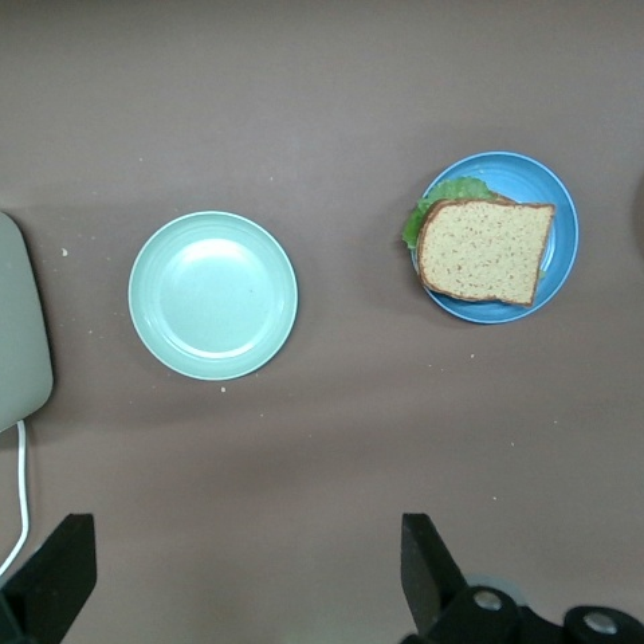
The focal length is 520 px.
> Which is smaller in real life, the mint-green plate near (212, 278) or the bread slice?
The bread slice
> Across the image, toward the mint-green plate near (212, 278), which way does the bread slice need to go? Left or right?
Left
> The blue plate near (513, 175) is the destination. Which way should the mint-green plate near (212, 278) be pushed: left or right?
Right
